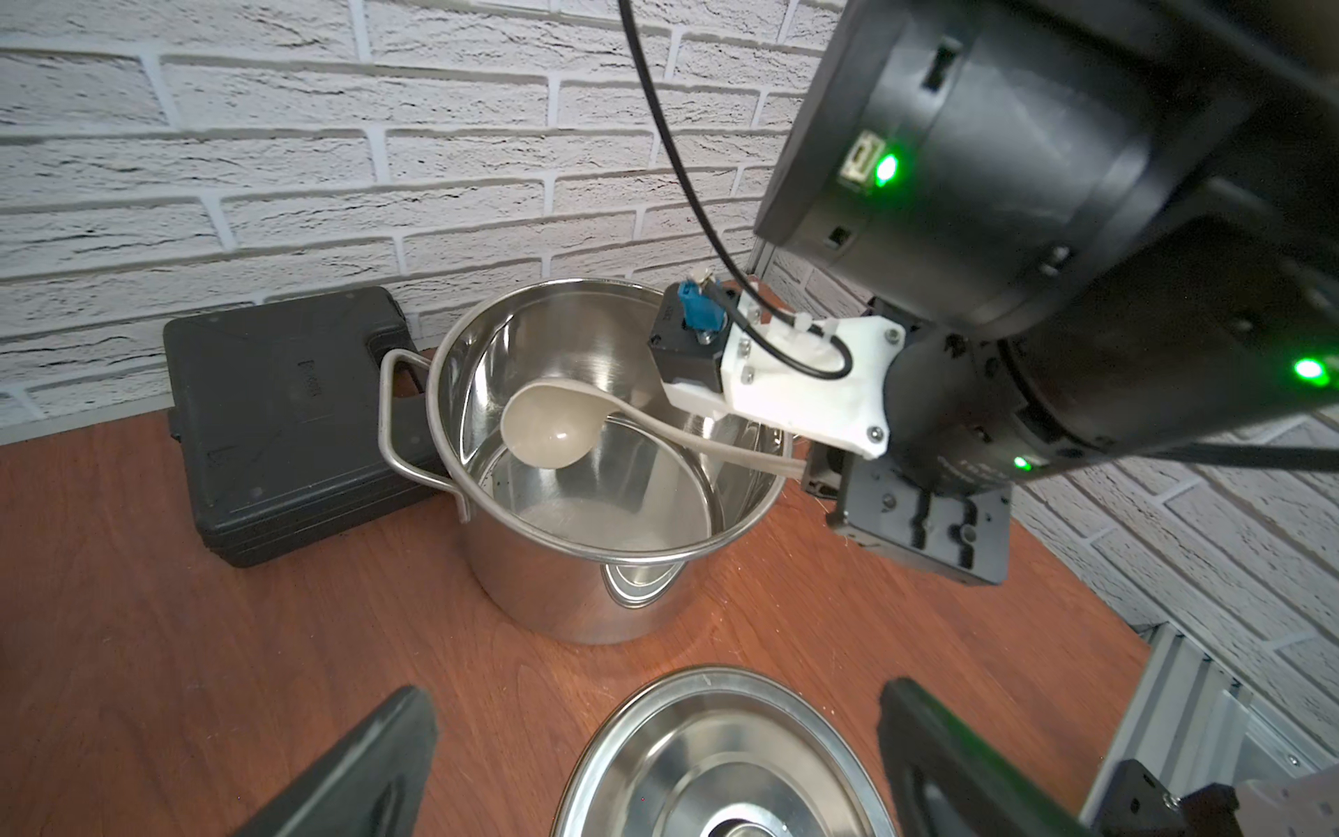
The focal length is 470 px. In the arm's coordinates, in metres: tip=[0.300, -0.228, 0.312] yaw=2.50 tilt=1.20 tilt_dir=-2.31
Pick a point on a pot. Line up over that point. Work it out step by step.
Pot: pixel (558, 572)
Where the gripper would land: (549, 817)
Gap right in the picture ≈ -0.019 m
Gap up in the picture ≈ 0.106 m
Picture right, in the arm's axes = (cos(yaw), sin(yaw)) = (cos(2.50), sin(2.50)) = (-0.801, 0.598)
Picture up, in the arm's axes = (-sin(yaw), cos(yaw)) = (-0.598, -0.801)
Move = gap right × picture right + gap up × picture up = -0.019 × (-0.801, 0.598) + 0.106 × (-0.598, -0.801) = (-0.048, -0.096) m
New position = tip + move = (0.300, -0.228) + (-0.048, -0.096) = (0.252, -0.324) m
Distance to move = √((-0.048)² + (-0.096)²) = 0.107 m
Lined up to begin with (within 0.02 m)? 0.107 ≥ 0.02, so no
